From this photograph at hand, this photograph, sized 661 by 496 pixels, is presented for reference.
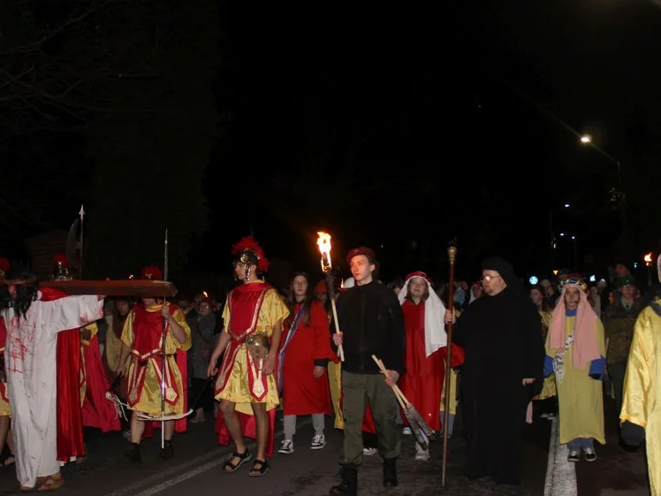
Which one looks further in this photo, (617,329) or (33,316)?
(617,329)

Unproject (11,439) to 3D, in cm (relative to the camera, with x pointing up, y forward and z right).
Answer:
(-173, 797, -287)

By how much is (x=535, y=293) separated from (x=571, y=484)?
24.7 feet

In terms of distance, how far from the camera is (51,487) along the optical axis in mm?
7320

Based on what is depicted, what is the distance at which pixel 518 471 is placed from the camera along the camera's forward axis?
7.36 meters

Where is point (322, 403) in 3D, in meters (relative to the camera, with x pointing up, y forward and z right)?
(-1.68, 9.52, -0.09)

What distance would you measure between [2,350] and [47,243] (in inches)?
281

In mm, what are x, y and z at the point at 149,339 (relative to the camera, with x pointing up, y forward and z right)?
(-909, 8837, -1802)

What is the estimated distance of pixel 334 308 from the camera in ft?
24.3

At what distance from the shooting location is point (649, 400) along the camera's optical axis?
503cm

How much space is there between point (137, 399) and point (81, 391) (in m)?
0.78

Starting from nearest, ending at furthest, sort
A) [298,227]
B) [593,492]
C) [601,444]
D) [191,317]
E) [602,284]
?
1. [593,492]
2. [601,444]
3. [191,317]
4. [602,284]
5. [298,227]

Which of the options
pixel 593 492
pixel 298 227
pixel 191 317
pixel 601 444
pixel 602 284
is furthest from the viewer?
pixel 298 227

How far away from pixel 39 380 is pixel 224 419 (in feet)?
5.56

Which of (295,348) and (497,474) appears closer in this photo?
(497,474)

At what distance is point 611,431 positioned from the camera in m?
10.5

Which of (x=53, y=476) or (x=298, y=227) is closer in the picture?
(x=53, y=476)

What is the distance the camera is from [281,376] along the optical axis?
31.4 ft

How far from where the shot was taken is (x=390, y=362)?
741cm

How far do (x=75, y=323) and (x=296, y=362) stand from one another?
2.78 meters

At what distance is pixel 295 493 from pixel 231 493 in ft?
1.71

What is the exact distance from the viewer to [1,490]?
7416 mm

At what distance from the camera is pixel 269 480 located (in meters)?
7.63
